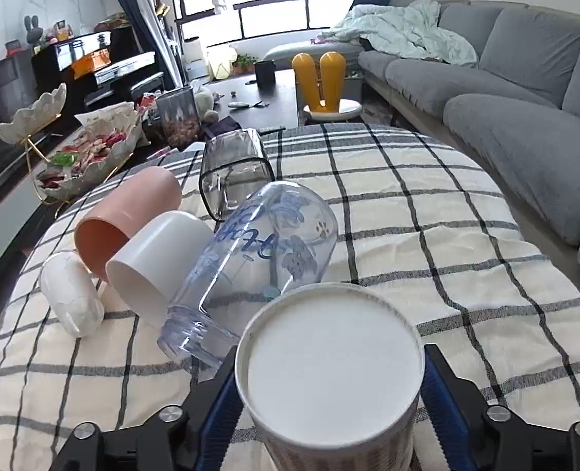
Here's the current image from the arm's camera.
How far is the spot at column 335, row 395 from me, looking through this camera in mm? No need to be exact. Digits only.

72

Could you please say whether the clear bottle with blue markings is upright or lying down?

Lying on its side

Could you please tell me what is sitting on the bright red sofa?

The sofa is actually grey, and a pale green blanket is lying on it.

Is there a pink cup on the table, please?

Yes, there is a pink cup on the table.

Let me know the depth of the checked tablecloth at column 459, row 245. (Unit: mm) No need to be exact. Digits only.

225

